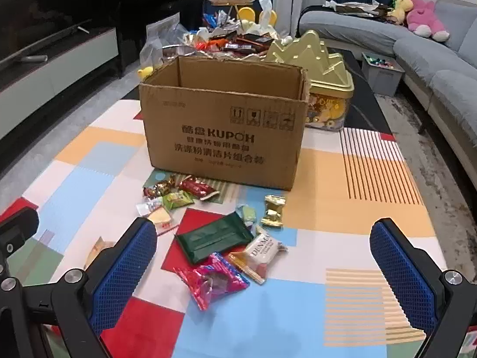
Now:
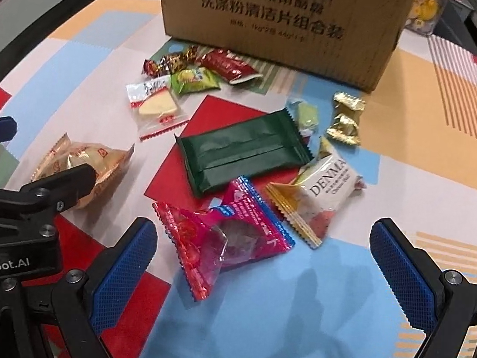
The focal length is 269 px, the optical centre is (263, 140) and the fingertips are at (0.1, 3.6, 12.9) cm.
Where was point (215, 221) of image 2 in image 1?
[204, 273]
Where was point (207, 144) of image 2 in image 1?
[192, 237]
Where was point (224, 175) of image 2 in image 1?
[205, 252]
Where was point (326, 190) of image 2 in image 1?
[260, 252]
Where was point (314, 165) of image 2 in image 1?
[253, 240]
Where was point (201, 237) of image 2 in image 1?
[198, 281]
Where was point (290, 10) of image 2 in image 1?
[230, 150]
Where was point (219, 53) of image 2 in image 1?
[190, 180]
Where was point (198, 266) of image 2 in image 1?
[200, 295]
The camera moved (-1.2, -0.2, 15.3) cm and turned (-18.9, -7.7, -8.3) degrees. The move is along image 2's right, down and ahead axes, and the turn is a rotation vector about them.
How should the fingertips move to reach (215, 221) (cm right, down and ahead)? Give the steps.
Same point in image 1: (204, 273)
Lens distortion: too large to triangulate
Depth by eye ≈ 13.2 cm
Right of the camera ≈ -2.5 cm
Down from the camera ≈ 4.2 cm
Offset = (right, down, depth) − fingertips = (-2.5, 4.2, 13.2) − (0.1, 3.6, 12.9) = (-2.6, 0.6, 0.3) cm
Between the fingers? maybe
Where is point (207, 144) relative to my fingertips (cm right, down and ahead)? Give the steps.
Same point in image 1: (192, 237)
Lens distortion: too large to triangulate
Depth by eye ≈ 19.0 cm
Right of the camera = (x − centre x) × depth / focal length = (207 − 263) × 19.0 / 269 = -4.0 cm
Down from the camera = (y − centre y) × depth / focal length = (144 − 140) × 19.0 / 269 = 0.3 cm
Offset = (right, down, depth) − fingertips = (-4.0, 0.3, 19.0) − (0.1, 3.6, 12.9) = (-4.1, -3.3, 6.1) cm
Between the fingers? no
